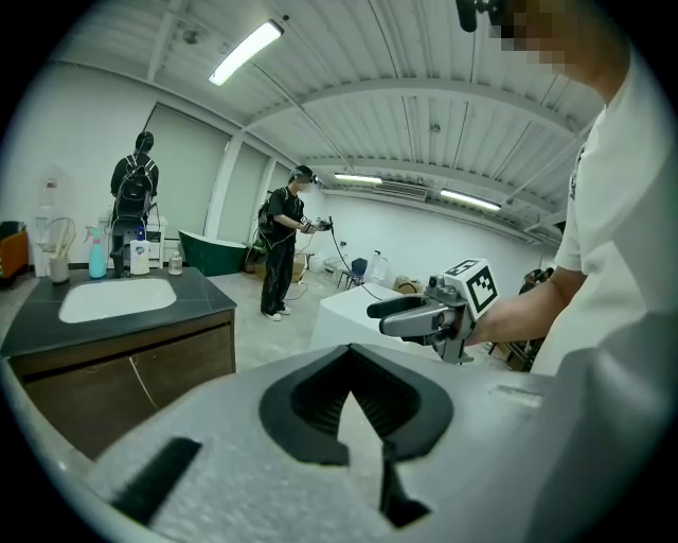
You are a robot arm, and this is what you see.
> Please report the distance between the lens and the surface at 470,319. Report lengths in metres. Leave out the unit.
0.181
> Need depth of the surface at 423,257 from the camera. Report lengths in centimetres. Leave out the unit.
402.0
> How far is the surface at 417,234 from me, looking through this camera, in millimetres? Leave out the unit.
4048
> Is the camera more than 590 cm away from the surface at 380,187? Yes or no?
no
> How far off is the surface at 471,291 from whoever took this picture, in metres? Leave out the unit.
0.180
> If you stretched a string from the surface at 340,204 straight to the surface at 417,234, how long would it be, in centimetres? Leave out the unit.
256.9
